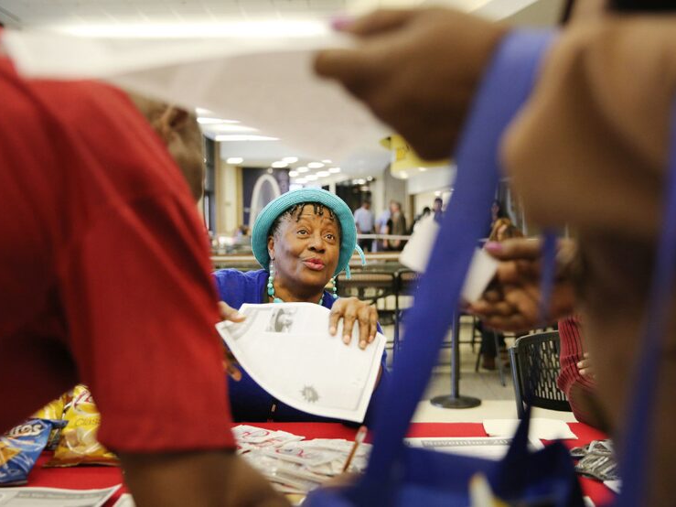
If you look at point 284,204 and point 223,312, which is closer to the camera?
point 223,312

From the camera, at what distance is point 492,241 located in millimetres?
772

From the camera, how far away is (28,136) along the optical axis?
0.53 metres

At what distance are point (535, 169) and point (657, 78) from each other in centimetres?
9

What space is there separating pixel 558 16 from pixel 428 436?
1078mm

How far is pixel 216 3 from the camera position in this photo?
665 cm

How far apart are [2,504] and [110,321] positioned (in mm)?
748

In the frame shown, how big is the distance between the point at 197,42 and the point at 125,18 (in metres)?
7.62

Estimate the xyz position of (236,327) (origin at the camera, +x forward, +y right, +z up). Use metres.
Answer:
(1.30, -0.22, -0.16)

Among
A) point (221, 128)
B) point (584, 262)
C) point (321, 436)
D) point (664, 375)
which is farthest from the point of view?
point (221, 128)

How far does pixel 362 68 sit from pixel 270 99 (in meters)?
0.13

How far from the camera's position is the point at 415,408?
47cm

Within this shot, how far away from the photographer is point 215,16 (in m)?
7.13

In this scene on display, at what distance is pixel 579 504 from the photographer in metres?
0.53

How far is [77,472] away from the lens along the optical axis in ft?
4.03

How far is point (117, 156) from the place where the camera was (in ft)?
1.78

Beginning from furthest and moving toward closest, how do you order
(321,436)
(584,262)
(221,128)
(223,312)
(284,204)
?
(221,128) → (284,204) → (321,436) → (223,312) → (584,262)

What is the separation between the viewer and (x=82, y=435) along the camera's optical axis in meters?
1.25

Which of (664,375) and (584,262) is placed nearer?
(664,375)

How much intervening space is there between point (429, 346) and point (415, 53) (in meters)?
0.23

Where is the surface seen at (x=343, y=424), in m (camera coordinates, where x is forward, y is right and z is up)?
(1.57, 0.01, -0.46)

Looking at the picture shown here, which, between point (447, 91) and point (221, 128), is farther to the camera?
point (221, 128)

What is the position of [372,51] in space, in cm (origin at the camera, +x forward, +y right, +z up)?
(46, 3, 16)
